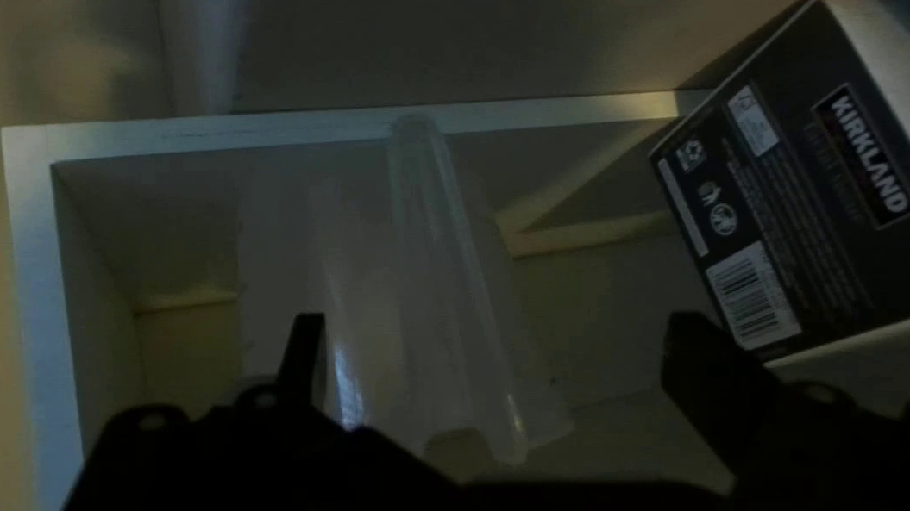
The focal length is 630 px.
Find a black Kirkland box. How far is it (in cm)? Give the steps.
Location: (800, 168)
Opposite edges: (788, 18), (788, 354)
Apparent size = 354 - 18 = 336 px
Real size: about 12.8 cm
Depth = focal length * real size / apparent size = 630 * 12.8 / 336 = 24.0 cm
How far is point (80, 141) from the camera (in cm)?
20.8
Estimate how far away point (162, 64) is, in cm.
61.1
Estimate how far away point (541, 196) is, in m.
0.396
